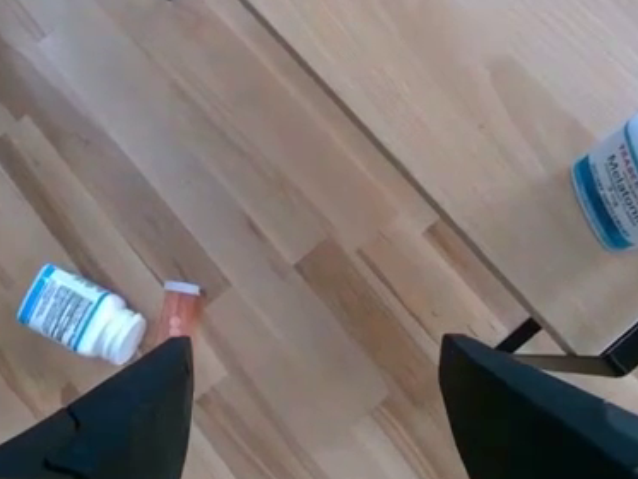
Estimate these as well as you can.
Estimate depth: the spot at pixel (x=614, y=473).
Maybe 2.5 inches.

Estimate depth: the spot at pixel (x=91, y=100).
Maybe 18.1 inches.

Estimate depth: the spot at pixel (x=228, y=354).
Maybe 16.3 inches.

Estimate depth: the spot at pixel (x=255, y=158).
Maybe 17.6 inches.

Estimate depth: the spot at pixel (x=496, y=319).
Maybe 16.4 inches.

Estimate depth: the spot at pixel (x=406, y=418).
Maybe 15.9 inches.

